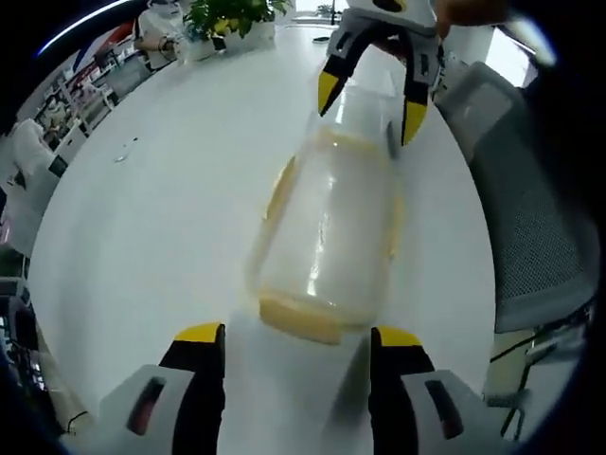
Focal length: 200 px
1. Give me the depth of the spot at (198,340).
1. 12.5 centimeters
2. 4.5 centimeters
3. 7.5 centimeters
3. 7.5 centimeters
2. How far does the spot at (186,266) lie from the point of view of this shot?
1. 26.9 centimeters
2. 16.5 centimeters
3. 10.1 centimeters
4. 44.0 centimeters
2. 16.5 centimeters
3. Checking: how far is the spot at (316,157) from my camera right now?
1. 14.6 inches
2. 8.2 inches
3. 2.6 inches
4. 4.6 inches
2. 8.2 inches
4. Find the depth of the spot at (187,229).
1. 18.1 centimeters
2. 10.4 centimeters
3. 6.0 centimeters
1. 18.1 centimeters
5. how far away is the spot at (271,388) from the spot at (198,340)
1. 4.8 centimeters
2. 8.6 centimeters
2. 8.6 centimeters
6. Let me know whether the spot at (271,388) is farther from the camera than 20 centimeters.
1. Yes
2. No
2. No
